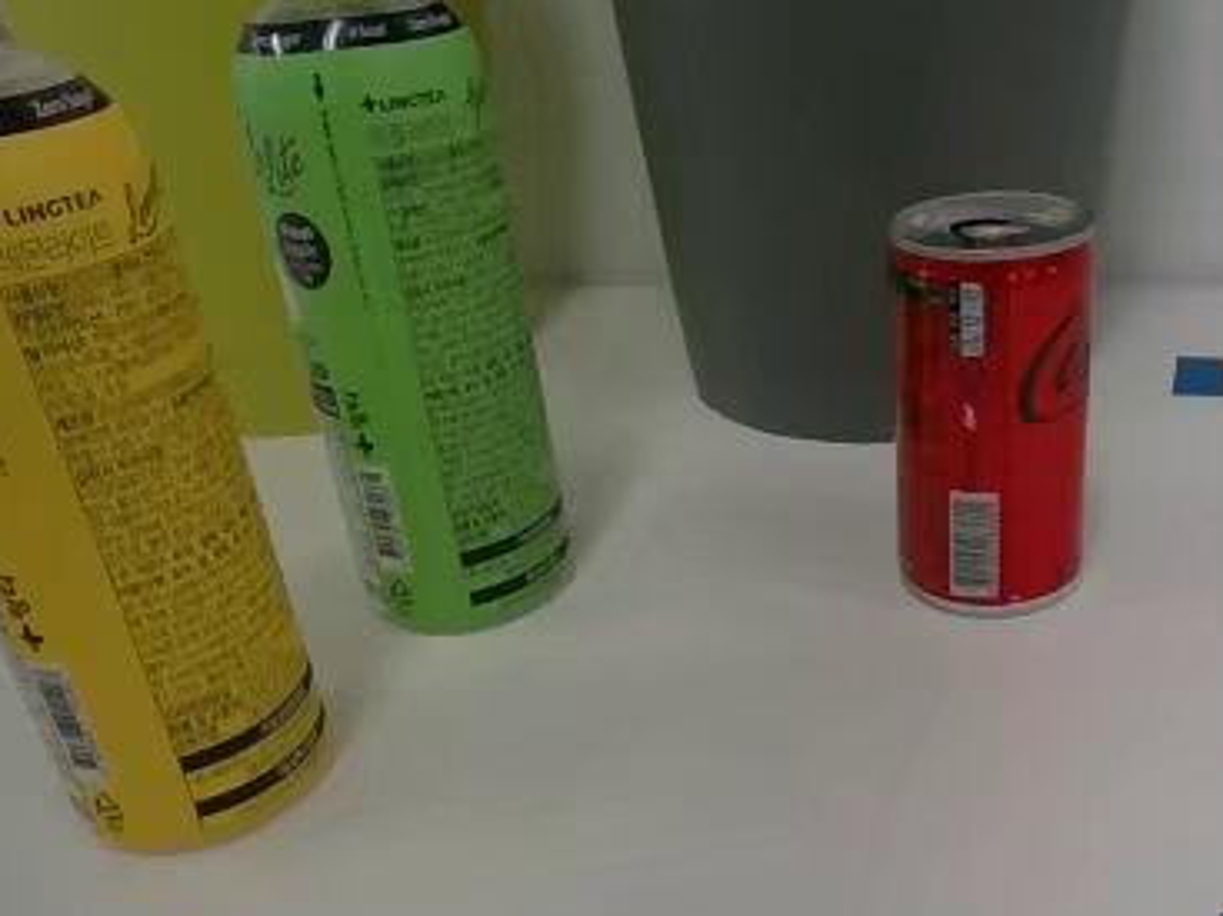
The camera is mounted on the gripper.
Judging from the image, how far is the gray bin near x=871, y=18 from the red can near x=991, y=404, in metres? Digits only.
0.138
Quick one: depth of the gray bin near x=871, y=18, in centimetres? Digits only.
38.6
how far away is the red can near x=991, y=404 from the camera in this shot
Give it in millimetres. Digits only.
328
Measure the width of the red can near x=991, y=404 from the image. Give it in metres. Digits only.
0.049
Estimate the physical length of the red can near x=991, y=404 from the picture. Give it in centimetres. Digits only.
11.2
